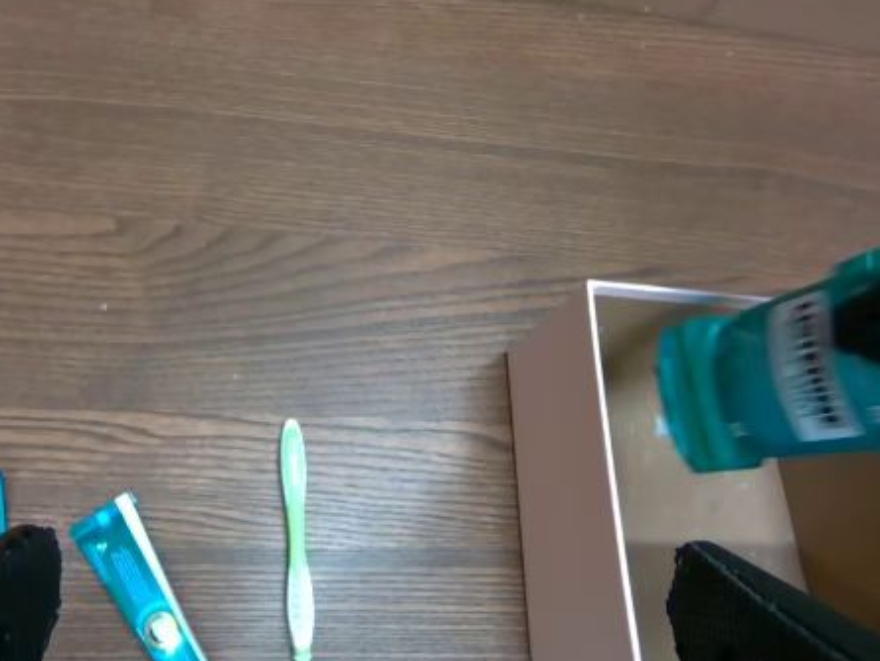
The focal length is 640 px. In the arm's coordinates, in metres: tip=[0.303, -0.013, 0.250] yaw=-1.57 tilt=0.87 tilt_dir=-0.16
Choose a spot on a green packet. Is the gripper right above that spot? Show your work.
Green packet: at (111, 539)
Going straight down, the gripper lands at: (261, 595)
Offset right in the image ≈ -0.077 m
Offset up in the image ≈ 0.025 m
Image right, in the arm's axes = (cos(yaw), sin(yaw)) = (cos(-1.57), sin(-1.57)) = (0.001, -1.000)
Image up, in the arm's axes = (-sin(yaw), cos(yaw)) = (1.000, 0.001)
Move = offset right · image right + offset up · image up = -0.077 · (0.001, -1.000) + 0.025 · (1.000, 0.001) = (0.025, 0.077) m
Goal = tip + move = (0.303, -0.013) + (0.025, 0.077) = (0.328, 0.064) m
Length of the move = √(0.025² + 0.077²) = 0.081 m
Lined up (within 0.02 m)? 0.081 ≥ 0.02, so no
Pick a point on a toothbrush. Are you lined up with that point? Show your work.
Toothbrush: at (301, 604)
Going straight down, the gripper lands at: (261, 595)
Offset right in the image ≈ 0.020 m
Offset up in the image ≈ -0.004 m
Image right, in the arm's axes = (cos(yaw), sin(yaw)) = (cos(-1.57), sin(-1.57)) = (0.001, -1.000)
Image up, in the arm's axes = (-sin(yaw), cos(yaw)) = (1.000, 0.001)
Move = offset right · image right + offset up · image up = 0.020 · (0.001, -1.000) + (-0.004) · (1.000, 0.001) = (-0.004, -0.020) m
Goal = tip + move = (0.303, -0.013) + (-0.004, -0.020) = (0.299, -0.033) m
Length of the move = √((-0.004)² + (-0.020)²) = 0.02040 m
Lined up (within 0.02 m)? 0.02040 ≥ 0.02, so no
